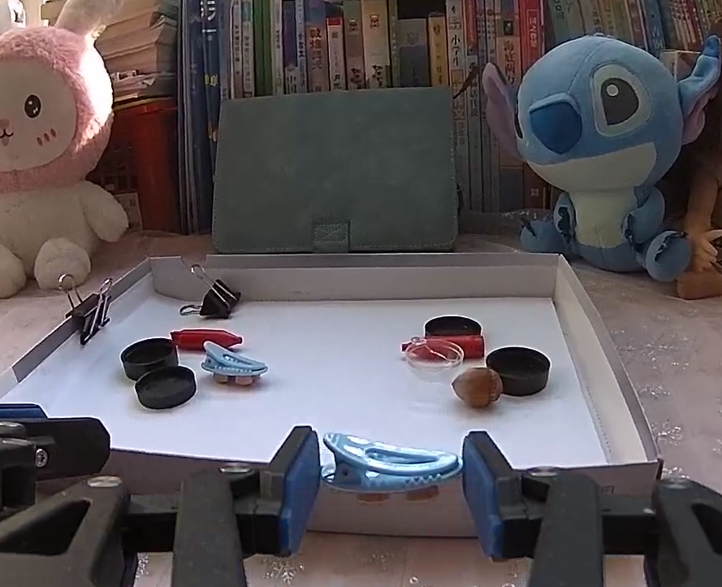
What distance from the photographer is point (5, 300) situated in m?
0.462

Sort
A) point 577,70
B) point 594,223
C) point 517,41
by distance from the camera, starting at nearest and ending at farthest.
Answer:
point 577,70 < point 594,223 < point 517,41

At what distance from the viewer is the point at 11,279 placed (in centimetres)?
46.5

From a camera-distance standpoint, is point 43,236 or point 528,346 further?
point 43,236

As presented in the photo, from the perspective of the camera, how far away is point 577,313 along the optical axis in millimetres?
341

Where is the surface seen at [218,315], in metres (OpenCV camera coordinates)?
(-0.097, 0.014, 0.404)

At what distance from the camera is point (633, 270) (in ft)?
1.474

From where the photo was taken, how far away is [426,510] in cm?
20.7

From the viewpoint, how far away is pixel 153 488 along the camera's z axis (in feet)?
0.723

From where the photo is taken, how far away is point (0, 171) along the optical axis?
455 millimetres

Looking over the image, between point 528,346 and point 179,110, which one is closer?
point 528,346

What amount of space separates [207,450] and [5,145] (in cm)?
34.6

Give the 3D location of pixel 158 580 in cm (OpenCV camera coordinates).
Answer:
(-7.5, 10.4, 19.6)

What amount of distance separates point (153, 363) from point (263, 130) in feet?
0.917

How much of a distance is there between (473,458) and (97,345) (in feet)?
0.995

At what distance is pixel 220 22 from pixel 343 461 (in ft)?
1.661

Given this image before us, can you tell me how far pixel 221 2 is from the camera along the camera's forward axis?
1.712 feet

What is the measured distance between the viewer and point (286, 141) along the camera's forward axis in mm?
528

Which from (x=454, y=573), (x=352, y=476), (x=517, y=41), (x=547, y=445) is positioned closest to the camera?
(x=352, y=476)

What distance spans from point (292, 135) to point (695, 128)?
0.340 meters

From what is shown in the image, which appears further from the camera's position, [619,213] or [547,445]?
[619,213]

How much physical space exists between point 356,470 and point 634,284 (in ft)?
1.187

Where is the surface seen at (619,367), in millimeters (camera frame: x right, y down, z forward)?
(120, 34, 263)
